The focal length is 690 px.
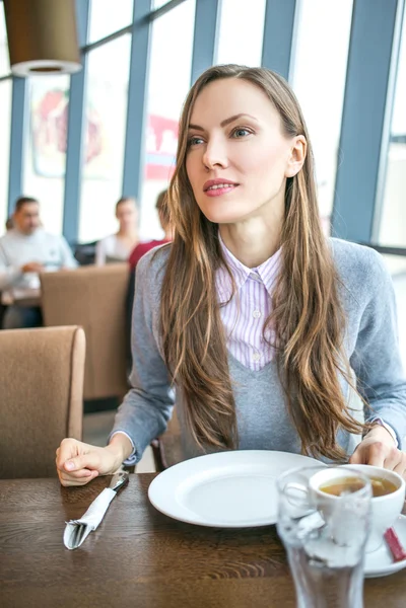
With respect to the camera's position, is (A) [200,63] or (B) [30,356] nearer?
(B) [30,356]

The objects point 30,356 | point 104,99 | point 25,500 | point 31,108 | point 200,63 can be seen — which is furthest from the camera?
point 31,108

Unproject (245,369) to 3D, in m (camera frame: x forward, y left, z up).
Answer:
(1.27, -0.08, -0.12)

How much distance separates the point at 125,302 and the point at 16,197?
671cm

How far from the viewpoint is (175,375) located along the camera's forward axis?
1287 millimetres

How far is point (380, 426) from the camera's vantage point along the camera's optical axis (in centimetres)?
118

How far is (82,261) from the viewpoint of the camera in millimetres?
7078

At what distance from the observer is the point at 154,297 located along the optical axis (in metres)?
1.38

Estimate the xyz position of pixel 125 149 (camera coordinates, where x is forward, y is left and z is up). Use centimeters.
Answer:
(741, 83, 166)

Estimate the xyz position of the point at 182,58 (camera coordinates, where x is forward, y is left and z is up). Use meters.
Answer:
(6.31, 0.19, 2.25)

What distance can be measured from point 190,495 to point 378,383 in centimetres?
54

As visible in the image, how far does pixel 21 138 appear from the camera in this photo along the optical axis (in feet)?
31.1

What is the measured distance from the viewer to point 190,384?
127 centimetres

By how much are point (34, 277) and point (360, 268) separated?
10.8 ft

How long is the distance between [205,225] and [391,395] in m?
0.49

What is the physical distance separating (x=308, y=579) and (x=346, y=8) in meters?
3.91

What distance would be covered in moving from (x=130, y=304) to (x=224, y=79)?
222cm

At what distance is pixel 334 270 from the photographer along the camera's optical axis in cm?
129

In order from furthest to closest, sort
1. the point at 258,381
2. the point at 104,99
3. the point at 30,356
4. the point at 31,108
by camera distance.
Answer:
the point at 31,108, the point at 104,99, the point at 30,356, the point at 258,381

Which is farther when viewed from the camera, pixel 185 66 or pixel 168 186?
pixel 185 66

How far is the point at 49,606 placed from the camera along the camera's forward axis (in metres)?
0.74

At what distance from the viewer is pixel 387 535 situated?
823mm

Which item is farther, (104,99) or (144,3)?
(104,99)
